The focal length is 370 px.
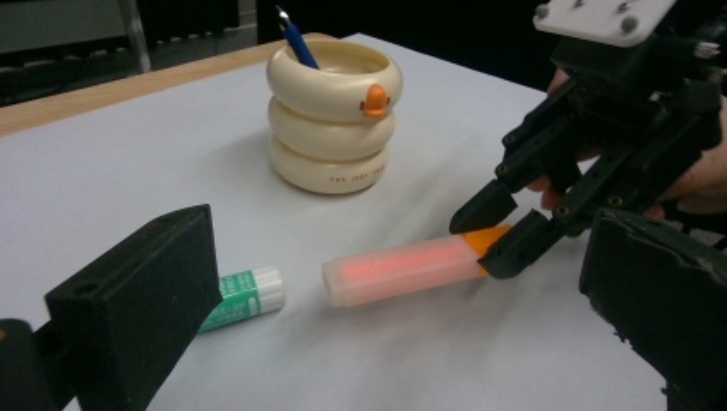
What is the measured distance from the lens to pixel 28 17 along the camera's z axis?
1.312m

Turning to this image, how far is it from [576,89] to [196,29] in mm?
2594

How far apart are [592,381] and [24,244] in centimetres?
34.7

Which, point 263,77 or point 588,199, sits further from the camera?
point 263,77

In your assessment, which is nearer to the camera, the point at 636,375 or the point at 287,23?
the point at 636,375

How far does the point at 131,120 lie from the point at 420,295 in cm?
31.7

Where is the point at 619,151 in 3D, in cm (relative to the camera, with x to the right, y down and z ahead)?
(12.2, -2.6, 17.6)

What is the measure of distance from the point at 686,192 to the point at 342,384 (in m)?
0.221

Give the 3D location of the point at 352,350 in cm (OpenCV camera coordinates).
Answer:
(-0.6, 7.9, 20.4)

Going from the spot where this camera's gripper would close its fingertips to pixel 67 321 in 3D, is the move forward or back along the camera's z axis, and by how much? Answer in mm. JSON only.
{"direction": "back", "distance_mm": 58}

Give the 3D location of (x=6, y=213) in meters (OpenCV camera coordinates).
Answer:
(-0.237, 0.005, 0.245)

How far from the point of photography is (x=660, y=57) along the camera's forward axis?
0.506 ft

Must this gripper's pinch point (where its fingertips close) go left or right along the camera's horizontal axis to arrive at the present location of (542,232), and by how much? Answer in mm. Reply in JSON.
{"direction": "right", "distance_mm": 78}

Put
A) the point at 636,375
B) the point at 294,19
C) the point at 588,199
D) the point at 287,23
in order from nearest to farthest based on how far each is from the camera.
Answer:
1. the point at 588,199
2. the point at 636,375
3. the point at 287,23
4. the point at 294,19

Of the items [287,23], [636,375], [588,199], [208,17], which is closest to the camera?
[588,199]

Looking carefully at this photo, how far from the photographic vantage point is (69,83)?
168.4cm

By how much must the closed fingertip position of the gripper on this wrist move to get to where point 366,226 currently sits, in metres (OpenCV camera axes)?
(-0.008, 0.008, 0.170)

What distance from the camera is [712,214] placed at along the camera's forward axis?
0.788ft

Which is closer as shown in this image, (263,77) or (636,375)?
(636,375)

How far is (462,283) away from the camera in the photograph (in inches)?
9.91

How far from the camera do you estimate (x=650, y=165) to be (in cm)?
16.2

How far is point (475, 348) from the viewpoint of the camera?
0.215 m

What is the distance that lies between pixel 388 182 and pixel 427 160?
0.204 feet

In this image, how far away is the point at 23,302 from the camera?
0.199 metres

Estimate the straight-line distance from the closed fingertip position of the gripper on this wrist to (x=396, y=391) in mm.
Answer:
116

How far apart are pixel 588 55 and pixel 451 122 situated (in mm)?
270

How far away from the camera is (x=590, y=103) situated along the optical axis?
0.196 meters
